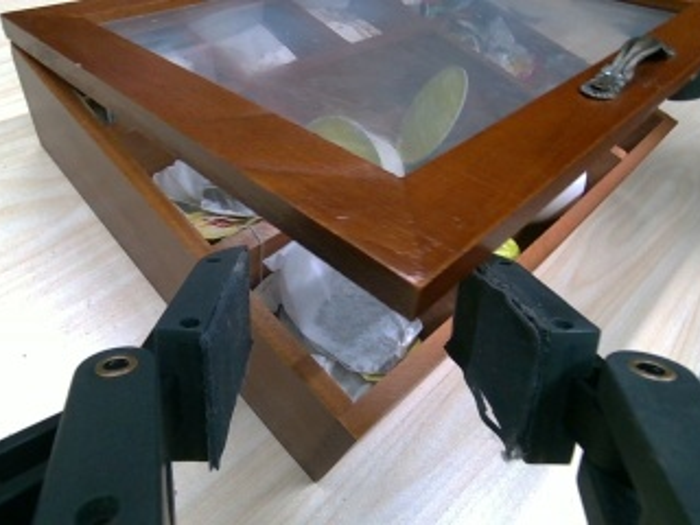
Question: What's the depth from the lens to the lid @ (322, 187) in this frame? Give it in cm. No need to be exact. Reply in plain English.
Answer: Judging by eye, the lid @ (322, 187) is 9 cm from the camera.

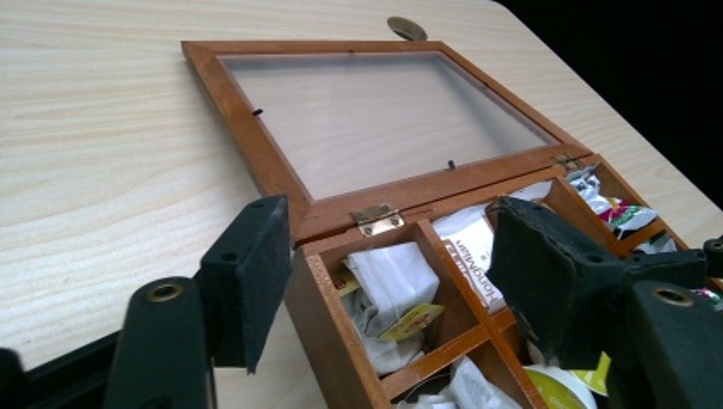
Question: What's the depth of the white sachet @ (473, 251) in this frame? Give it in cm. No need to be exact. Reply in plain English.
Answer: Judging by eye, the white sachet @ (473, 251) is 21 cm from the camera.

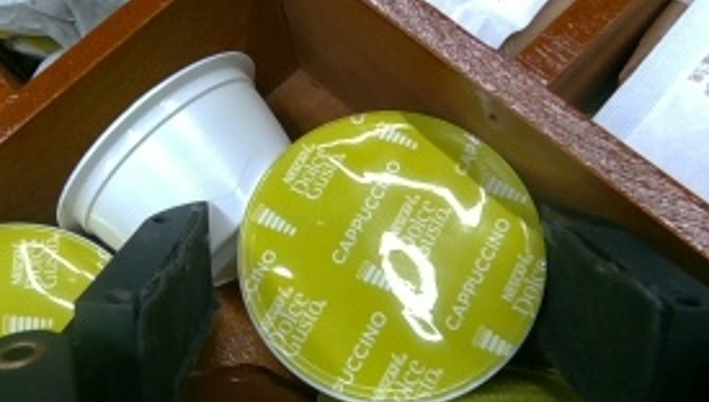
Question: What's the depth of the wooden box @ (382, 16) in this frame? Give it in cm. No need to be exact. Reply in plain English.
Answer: Judging by eye, the wooden box @ (382, 16) is 10 cm from the camera.

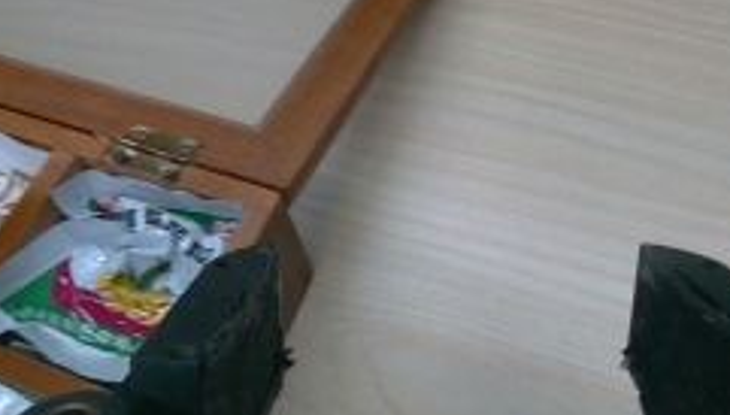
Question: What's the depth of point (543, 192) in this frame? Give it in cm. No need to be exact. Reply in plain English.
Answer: Judging by eye, point (543, 192) is 23 cm from the camera.

